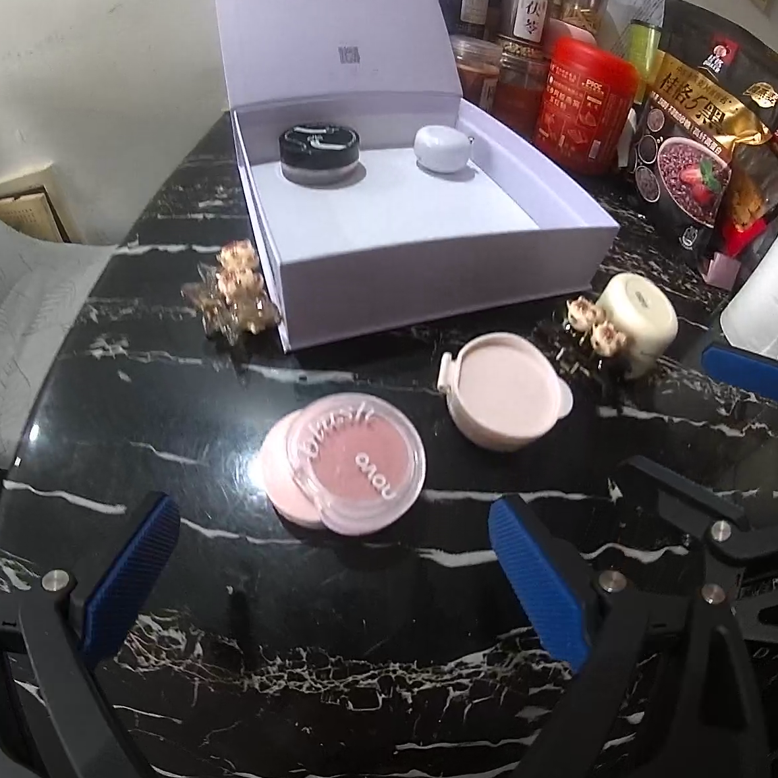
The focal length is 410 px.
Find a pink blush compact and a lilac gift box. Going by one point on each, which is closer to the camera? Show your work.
Pink blush compact: pixel (354, 454), depth: about 15.0 cm
Lilac gift box: pixel (343, 40), depth: about 27.1 cm
Compare the depths: 15.0 < 27.1
Answer: pink blush compact
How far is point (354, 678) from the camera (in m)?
0.129
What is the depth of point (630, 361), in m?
0.188
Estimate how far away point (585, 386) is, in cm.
20.4
